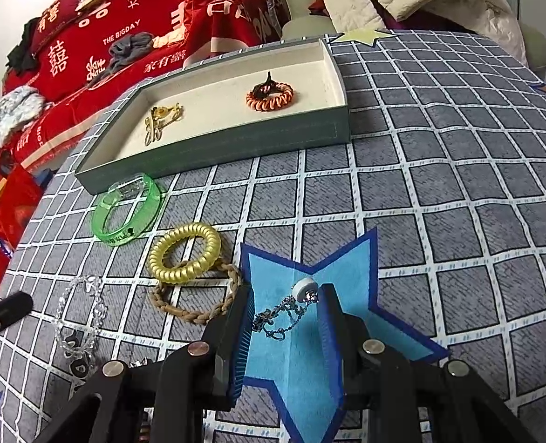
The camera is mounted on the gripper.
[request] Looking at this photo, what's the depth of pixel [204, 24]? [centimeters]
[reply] roughly 81.1 cm
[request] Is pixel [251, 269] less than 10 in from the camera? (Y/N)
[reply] Y
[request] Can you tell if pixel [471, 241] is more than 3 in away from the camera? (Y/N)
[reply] Y
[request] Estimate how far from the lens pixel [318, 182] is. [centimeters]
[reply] roughly 20.8 cm
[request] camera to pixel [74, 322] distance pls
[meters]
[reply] roughly 0.183 m
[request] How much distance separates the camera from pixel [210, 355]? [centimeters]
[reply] roughly 7.8 cm
